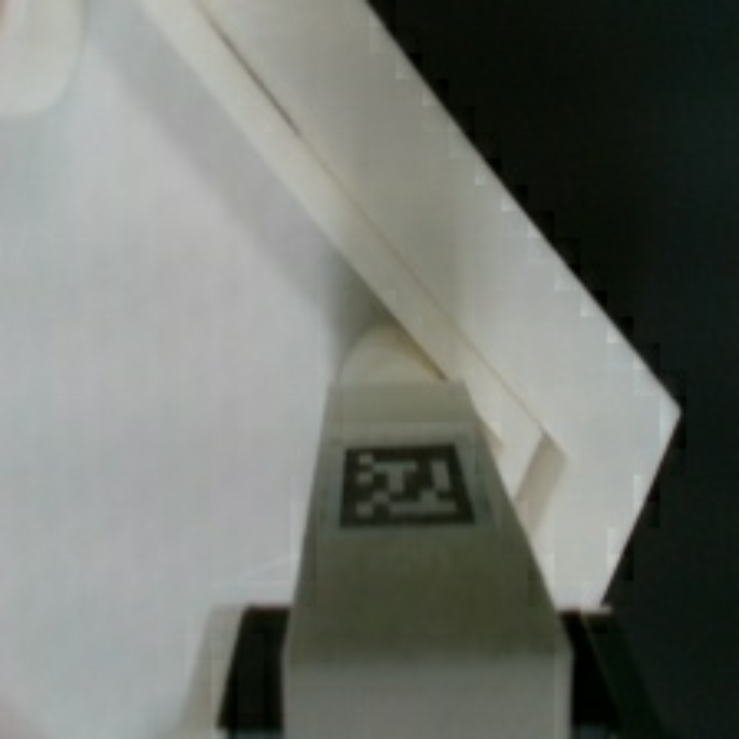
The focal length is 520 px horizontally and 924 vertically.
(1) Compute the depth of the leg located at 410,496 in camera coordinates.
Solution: 8 centimetres, roughly.
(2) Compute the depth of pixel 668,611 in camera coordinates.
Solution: 16 centimetres, roughly.
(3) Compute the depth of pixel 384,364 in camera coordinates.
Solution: 13 centimetres, roughly.
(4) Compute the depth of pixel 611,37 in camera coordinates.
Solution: 14 centimetres, roughly.
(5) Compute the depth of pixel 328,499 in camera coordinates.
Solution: 8 centimetres, roughly.
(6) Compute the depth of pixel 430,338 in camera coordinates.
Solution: 12 centimetres, roughly.
